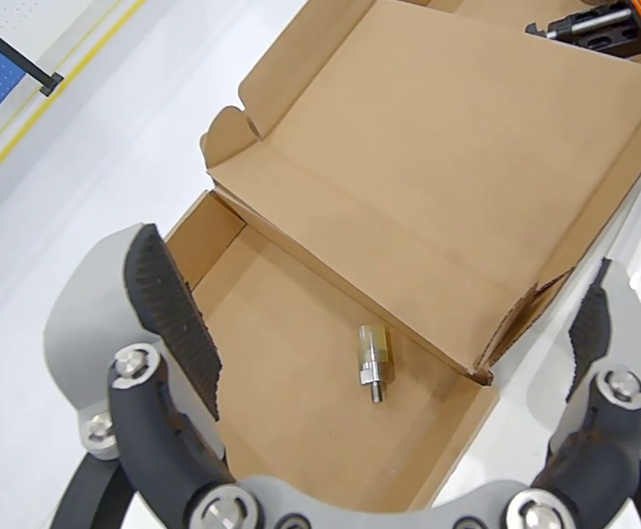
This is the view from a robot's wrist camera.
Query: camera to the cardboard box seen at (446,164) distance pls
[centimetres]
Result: 34 centimetres
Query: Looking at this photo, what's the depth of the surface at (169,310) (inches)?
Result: 4 inches
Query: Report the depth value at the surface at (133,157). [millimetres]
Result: 1798 millimetres
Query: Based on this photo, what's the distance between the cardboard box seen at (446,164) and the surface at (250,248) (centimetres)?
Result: 23 centimetres
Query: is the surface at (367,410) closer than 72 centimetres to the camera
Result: yes
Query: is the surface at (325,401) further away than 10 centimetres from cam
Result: yes
